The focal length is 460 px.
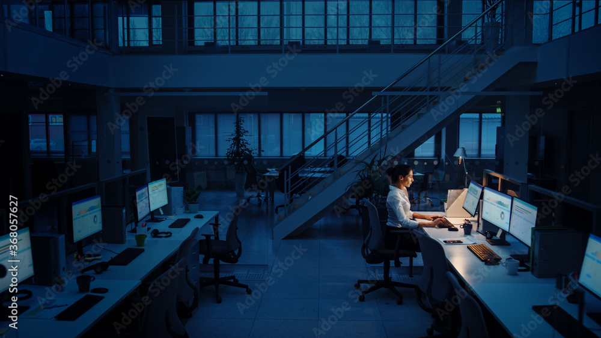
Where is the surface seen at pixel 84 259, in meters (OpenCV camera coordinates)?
(-1.64, 0.68, 3.52)

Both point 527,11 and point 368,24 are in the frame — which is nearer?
point 527,11

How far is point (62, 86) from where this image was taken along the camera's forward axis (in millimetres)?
7148

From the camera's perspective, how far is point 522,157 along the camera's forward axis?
7.52 metres

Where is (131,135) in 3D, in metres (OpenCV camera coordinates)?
(-2.77, -0.54, 7.61)

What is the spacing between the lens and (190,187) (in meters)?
6.22

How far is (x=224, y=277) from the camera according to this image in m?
4.75

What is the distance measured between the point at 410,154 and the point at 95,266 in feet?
30.9

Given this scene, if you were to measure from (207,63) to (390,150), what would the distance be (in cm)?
314

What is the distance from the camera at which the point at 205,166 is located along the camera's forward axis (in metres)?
6.01

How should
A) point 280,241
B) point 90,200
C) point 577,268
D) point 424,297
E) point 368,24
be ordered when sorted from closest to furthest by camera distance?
point 577,268 < point 90,200 < point 424,297 < point 280,241 < point 368,24

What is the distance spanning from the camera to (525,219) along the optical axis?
3.45 meters

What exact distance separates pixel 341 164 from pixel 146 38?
17.3ft

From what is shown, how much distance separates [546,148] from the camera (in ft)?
31.7

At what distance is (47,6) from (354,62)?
192 inches

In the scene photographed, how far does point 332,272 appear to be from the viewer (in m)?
5.25

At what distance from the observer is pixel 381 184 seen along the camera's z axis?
6.33 meters

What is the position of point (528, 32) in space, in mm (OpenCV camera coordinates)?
(3458, -2077, 7020)

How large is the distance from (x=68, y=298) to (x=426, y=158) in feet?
32.7

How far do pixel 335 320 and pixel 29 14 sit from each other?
17.1ft

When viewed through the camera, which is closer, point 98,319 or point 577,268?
point 98,319

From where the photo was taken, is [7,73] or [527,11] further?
[527,11]

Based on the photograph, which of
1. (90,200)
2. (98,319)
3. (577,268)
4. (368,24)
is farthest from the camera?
(368,24)
